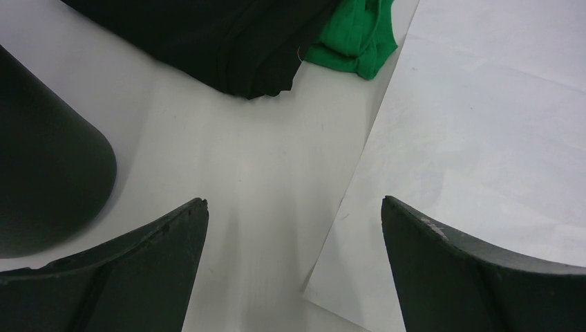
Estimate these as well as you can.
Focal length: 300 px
The distance from the camera to the surface at (90, 212) is 18.2cm.
Relative to the camera, the surface at (298, 107) sits at a depth of 24.0cm.
From the lens, the surface at (347, 207) is about 20.3cm away.
